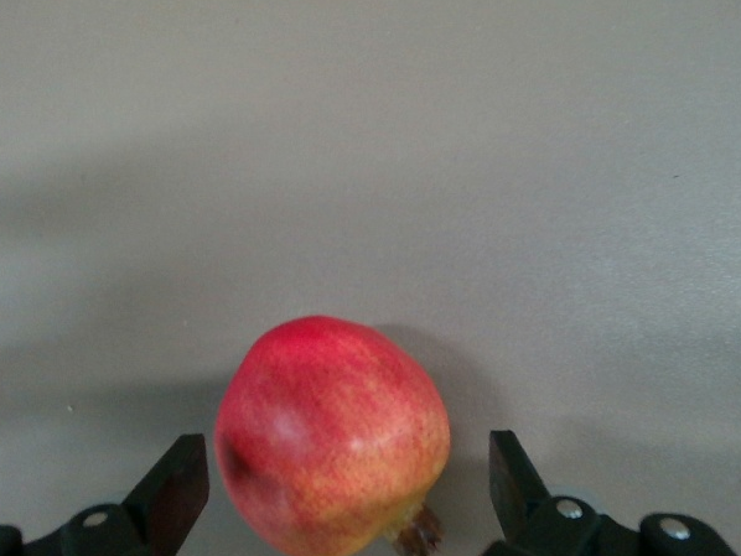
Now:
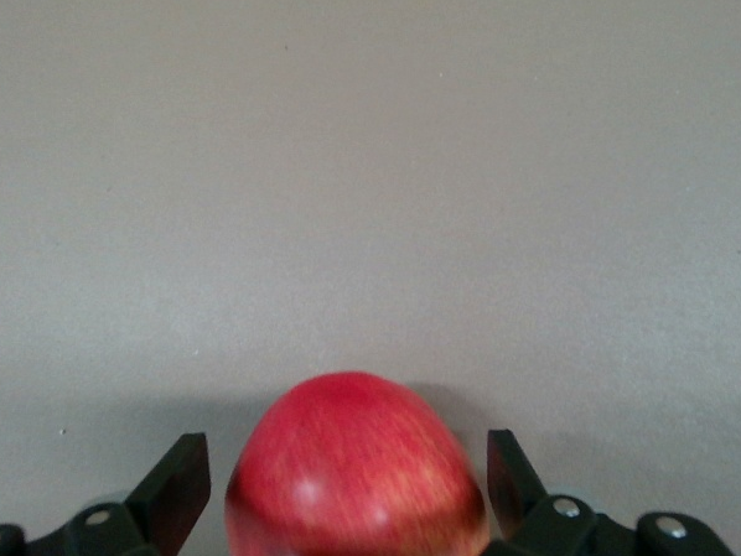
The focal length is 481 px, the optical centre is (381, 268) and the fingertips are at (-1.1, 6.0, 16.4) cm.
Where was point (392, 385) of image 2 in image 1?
[346, 323]
